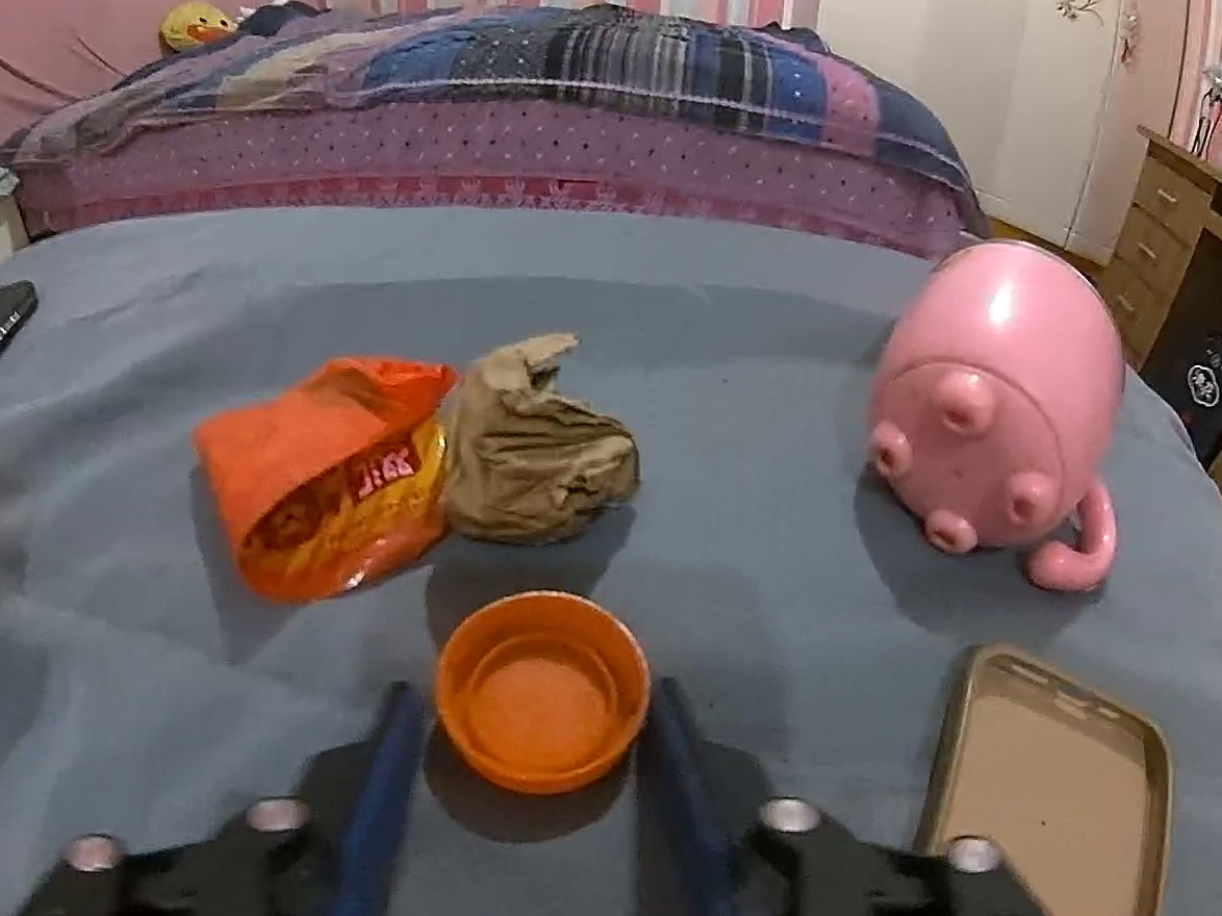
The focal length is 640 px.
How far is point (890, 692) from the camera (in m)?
0.124
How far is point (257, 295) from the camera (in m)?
0.216
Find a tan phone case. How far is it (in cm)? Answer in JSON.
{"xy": [1048, 800], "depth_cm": 9.8}
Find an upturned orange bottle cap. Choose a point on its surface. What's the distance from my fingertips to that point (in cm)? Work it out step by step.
Where the fingertips would meet: pixel (534, 704), depth ≈ 12.9 cm
Upturned orange bottle cap: pixel (541, 705), depth ≈ 12.4 cm
Forward = object depth − fingertip depth = 12.4 − 12.9 = -0.5 cm
Right of the fingertips ≈ 0.1 cm
Down from the fingertips ≈ -0.1 cm
Distance = √(forward² + right² + down²) = √((-0.5)² + 0.1² + (-0.1)²) = 0.5 cm
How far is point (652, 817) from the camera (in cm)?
11.0
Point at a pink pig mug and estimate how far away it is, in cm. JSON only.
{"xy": [995, 395], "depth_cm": 11.9}
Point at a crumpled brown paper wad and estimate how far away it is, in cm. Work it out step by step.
Position in the image: (538, 467)
Edge pixels: (441, 497), (593, 408)
Size in pixels = √((593 − 441)² + (497 − 408)²) = 176 px
Physical size ≈ 3.9 cm
Depth = focal length × physical size / size in pixels = 640 × 3.9 / 176 = 14.2 cm
